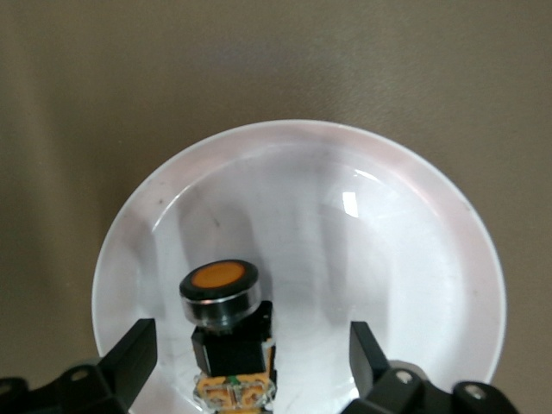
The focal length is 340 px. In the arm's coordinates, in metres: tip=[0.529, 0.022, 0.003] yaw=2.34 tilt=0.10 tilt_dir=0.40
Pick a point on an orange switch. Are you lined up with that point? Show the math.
Orange switch: at (225, 332)
Going straight down, the gripper lands at: (256, 329)
Error right in the image ≈ -0.010 m
Error up in the image ≈ 0.013 m
Image right, in the arm's axes = (cos(yaw), sin(yaw)) = (cos(2.34), sin(2.34)) = (-0.696, 0.718)
Image up, in the arm's axes = (-sin(yaw), cos(yaw)) = (-0.718, -0.696)
Move = error right × image right + error up × image up = -0.010 × (-0.696, 0.718) + 0.013 × (-0.718, -0.696) = (-0.002, -0.016) m
Goal = tip + move = (0.529, 0.022) + (-0.002, -0.016) = (0.527, 0.006) m
Length of the move = √((-0.002)² + (-0.016)²) = 0.016 m
Lined up (within 0.02 m)? 0.016 < 0.02, so yes
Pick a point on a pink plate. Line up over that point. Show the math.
Pink plate: at (388, 223)
Going straight down, the gripper lands at: (256, 329)
Error right in the image ≈ 0.061 m
Error up in the image ≈ 0.053 m
Image right, in the arm's axes = (cos(yaw), sin(yaw)) = (cos(2.34), sin(2.34)) = (-0.696, 0.718)
Image up, in the arm's axes = (-sin(yaw), cos(yaw)) = (-0.718, -0.696)
Move = error right × image right + error up × image up = 0.061 × (-0.696, 0.718) + 0.053 × (-0.718, -0.696) = (-0.081, 0.007) m
Goal = tip + move = (0.529, 0.022) + (-0.081, 0.007) = (0.448, 0.029) m
Length of the move = √((-0.081)² + 0.007²) = 0.081 m
Lined up to begin with (within 0.02 m)? 0.081 ≥ 0.02, so no
